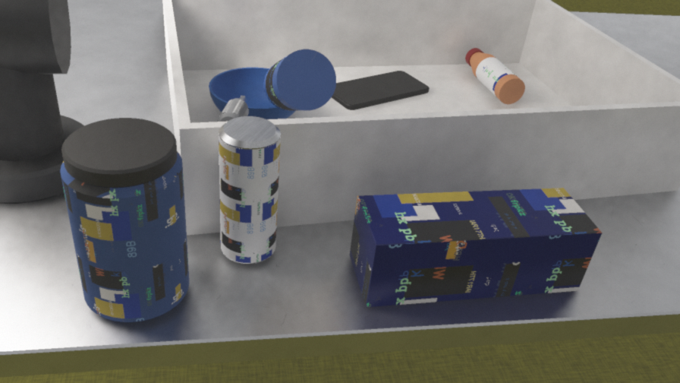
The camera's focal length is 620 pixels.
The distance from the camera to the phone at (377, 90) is nine hundred fourteen millimetres.
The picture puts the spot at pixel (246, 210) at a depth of five hundred forty-nine millimetres.
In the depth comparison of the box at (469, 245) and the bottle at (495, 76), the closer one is the box.
